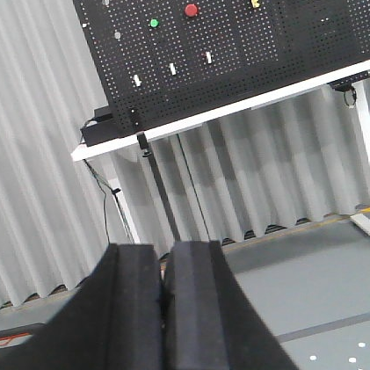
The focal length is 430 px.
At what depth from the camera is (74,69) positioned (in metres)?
2.097

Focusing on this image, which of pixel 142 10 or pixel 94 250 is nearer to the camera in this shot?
pixel 142 10

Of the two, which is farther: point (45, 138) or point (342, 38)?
point (45, 138)

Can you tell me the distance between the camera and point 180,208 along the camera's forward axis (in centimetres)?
225.0

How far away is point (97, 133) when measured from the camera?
149.7 cm

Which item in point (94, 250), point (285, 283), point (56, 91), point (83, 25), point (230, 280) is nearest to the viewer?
point (230, 280)

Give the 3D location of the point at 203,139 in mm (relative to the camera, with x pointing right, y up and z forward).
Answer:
(93, 228, 2153)

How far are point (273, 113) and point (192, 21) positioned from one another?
0.907 m

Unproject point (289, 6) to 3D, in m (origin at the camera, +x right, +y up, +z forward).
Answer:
(0.338, 0.577, 1.395)

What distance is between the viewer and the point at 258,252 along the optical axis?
7.215 ft

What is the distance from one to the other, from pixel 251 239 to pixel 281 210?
0.708ft

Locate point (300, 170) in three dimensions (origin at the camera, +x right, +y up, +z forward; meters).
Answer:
(0.581, 0.077, 2.222)

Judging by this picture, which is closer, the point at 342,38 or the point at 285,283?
the point at 342,38

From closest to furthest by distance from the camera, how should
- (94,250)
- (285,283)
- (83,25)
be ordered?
(83,25) → (285,283) → (94,250)

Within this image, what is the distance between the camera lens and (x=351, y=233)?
2130mm

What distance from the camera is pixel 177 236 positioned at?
2.226 metres

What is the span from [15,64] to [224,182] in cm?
117.8

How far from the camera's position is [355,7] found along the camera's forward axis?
1412mm

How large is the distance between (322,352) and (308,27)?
1.053 meters

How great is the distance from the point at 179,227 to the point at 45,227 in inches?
27.39

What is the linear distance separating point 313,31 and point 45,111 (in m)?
1.328

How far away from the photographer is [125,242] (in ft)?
7.581

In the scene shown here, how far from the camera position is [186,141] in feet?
7.025
